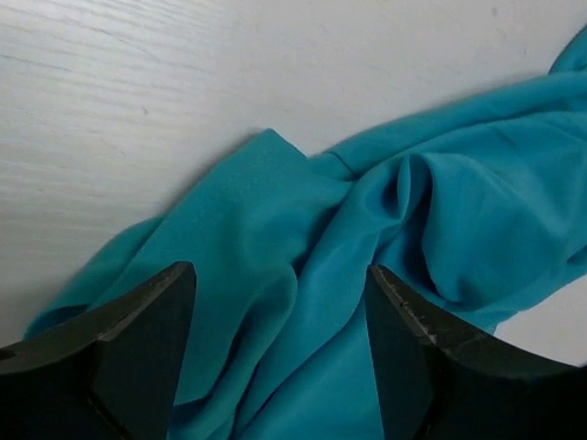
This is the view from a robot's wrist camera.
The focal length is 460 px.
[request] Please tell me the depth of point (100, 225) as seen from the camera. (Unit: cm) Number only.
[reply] 16.6
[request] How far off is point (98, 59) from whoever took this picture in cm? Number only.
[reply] 15.3
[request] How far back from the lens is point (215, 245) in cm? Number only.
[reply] 17.6
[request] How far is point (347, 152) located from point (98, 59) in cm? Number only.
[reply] 11.3
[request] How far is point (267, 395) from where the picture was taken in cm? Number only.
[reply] 20.3
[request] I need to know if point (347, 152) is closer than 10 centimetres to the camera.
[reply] No
